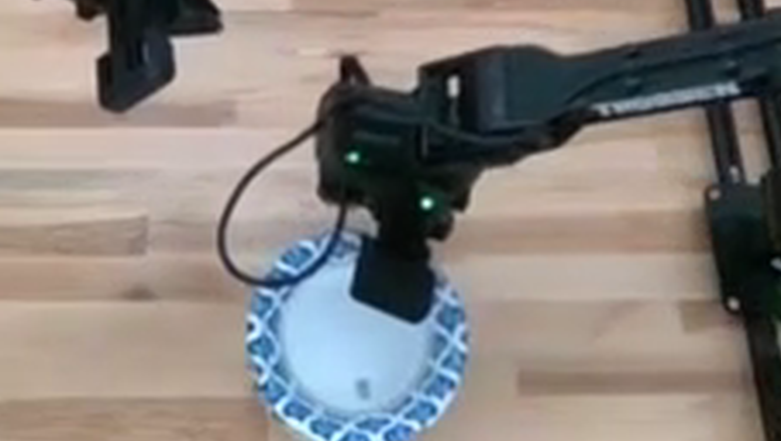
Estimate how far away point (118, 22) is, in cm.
68.9
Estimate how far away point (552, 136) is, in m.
0.742
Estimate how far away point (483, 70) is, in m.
0.751
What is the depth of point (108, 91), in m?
0.665
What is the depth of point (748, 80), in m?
0.674
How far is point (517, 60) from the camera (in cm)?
74.5
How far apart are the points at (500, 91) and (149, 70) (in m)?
0.244
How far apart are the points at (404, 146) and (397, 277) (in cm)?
10.9
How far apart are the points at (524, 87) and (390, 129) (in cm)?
10.3
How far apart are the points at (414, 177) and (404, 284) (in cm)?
8.1
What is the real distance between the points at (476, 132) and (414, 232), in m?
0.157
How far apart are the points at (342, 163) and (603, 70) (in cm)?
23.1
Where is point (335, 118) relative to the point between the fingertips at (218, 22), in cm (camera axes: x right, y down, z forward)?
8.4, 6.9, 2.2
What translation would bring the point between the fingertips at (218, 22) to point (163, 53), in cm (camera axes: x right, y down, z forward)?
-2.7, 2.4, -11.6
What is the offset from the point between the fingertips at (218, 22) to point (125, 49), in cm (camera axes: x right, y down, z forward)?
-5.1, 2.2, -10.9
